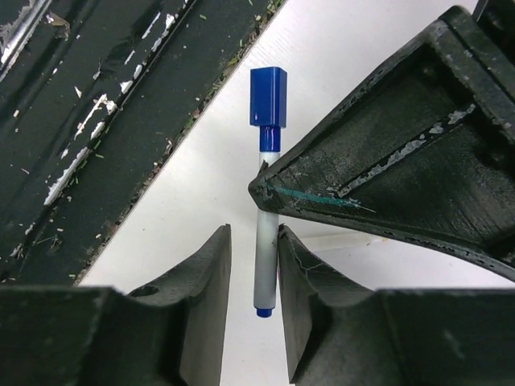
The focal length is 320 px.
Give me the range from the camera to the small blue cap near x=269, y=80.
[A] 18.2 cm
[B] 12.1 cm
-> [B] 12.1 cm
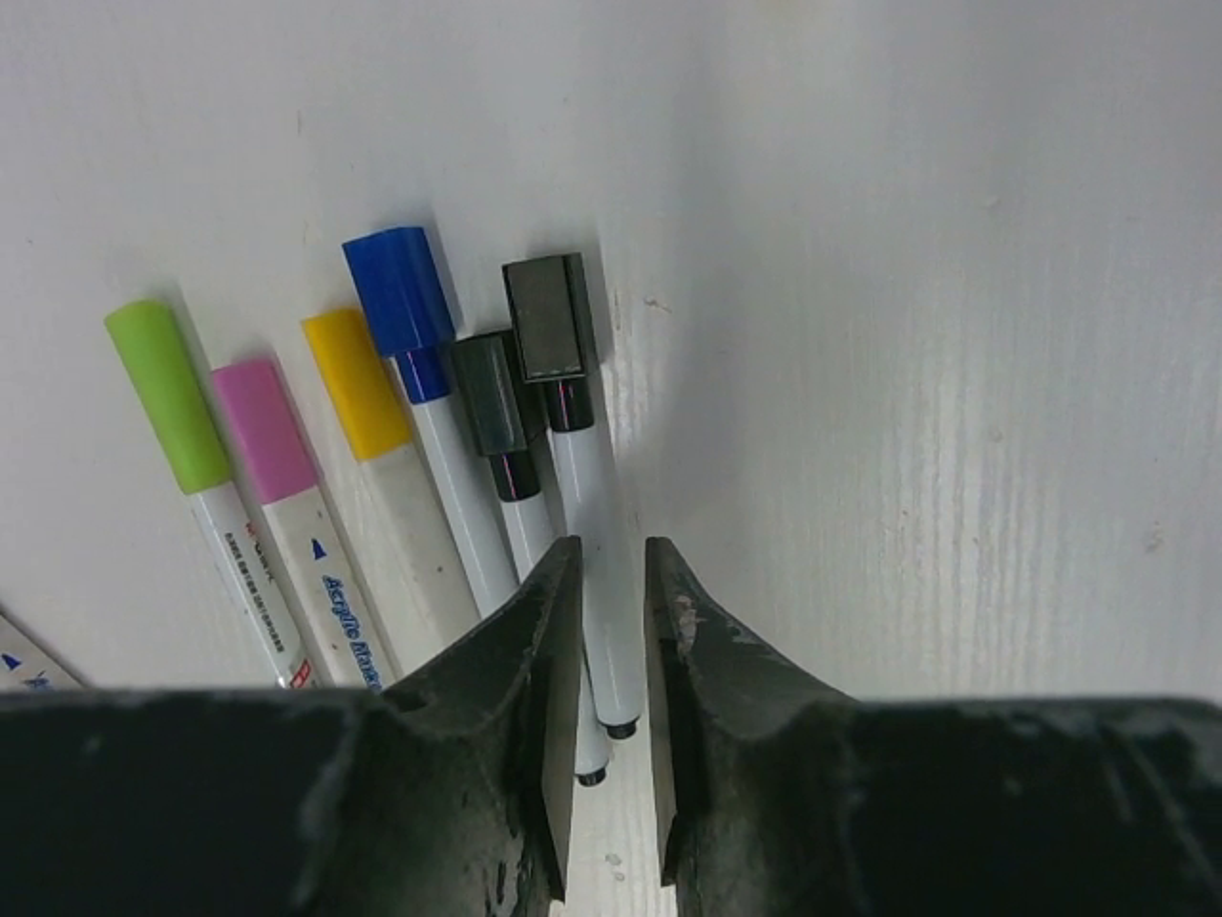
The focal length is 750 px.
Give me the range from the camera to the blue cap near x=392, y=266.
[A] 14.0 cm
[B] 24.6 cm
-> [A] 14.0 cm
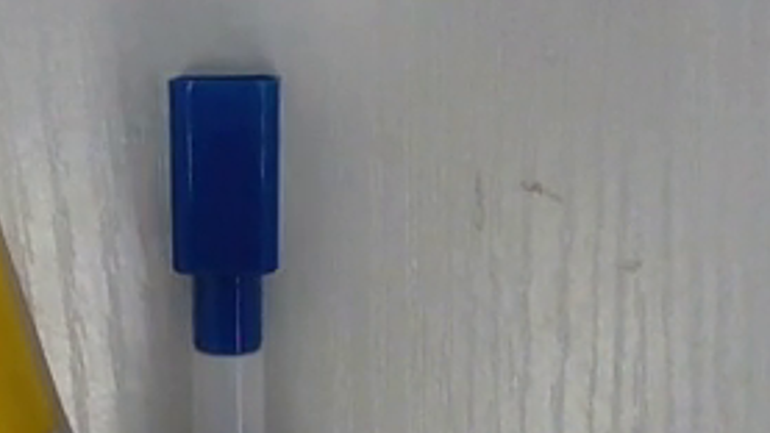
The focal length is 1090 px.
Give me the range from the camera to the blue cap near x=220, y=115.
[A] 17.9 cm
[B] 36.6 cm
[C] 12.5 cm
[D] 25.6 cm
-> [C] 12.5 cm
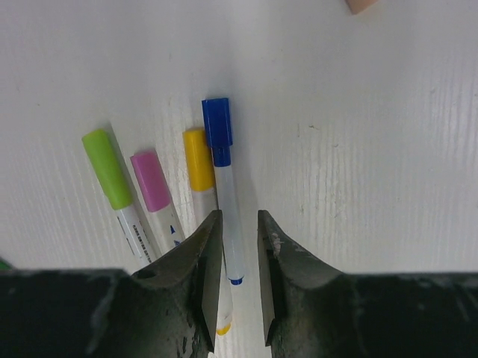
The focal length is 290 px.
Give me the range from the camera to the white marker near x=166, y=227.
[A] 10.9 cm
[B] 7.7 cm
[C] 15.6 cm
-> [C] 15.6 cm
